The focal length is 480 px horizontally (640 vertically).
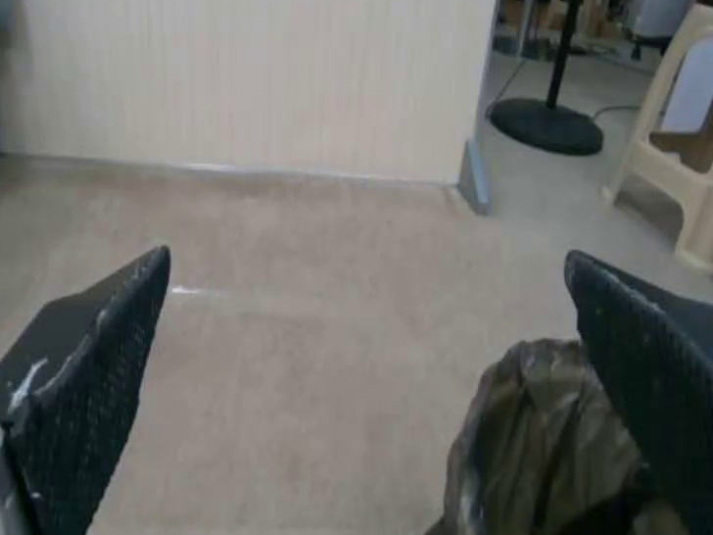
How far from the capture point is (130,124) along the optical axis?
110.8 centimetres

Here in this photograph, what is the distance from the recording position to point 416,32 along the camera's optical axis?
115.9cm

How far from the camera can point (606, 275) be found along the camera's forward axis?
0.11 meters

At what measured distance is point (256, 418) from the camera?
0.65m

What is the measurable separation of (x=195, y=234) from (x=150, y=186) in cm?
21.1

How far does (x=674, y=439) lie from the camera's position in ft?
0.30

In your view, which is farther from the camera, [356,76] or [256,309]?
[356,76]

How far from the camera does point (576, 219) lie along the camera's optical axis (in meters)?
1.29

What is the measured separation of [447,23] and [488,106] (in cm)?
78.3

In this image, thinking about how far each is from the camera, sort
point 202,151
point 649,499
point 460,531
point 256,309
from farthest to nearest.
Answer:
point 202,151 → point 256,309 → point 649,499 → point 460,531

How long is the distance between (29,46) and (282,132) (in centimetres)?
58.8

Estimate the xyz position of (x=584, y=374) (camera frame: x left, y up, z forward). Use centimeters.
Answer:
(-18.4, -6.6, 40.9)

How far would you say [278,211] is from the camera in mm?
1086

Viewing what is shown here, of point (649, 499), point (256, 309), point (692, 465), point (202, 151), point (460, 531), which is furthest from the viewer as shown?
point (202, 151)

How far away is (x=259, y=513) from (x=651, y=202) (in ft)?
4.46

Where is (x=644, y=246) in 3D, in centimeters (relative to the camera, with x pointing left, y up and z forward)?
(-70.3, 3.9, 124.3)

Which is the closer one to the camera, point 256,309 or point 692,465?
point 692,465

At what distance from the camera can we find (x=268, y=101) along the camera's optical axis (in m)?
1.15

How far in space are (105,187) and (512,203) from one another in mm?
1012

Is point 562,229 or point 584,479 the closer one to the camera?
point 584,479

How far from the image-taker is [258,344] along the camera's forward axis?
2.499 feet

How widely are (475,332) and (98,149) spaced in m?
0.92

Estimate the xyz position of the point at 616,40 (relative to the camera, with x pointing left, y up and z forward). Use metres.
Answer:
(-1.722, 1.135, 3.352)
